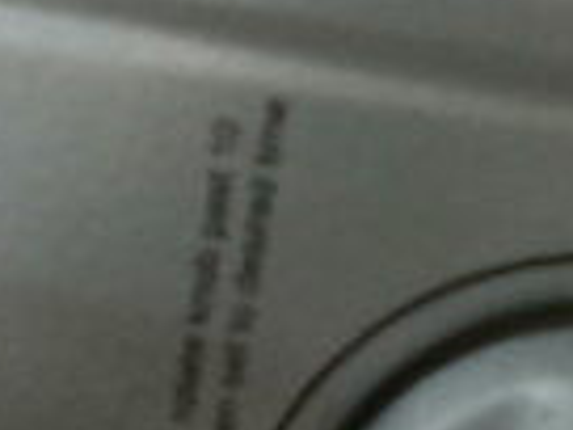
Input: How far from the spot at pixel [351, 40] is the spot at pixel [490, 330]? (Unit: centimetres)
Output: 1.9
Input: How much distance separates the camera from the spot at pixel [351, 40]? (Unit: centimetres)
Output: 7.1
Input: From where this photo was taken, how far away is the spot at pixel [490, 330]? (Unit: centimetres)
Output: 7.5
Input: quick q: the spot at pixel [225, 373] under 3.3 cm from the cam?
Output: No
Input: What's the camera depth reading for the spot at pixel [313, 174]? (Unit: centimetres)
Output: 7.3
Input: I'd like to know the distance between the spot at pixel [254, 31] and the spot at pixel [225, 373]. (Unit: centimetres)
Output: 2.0
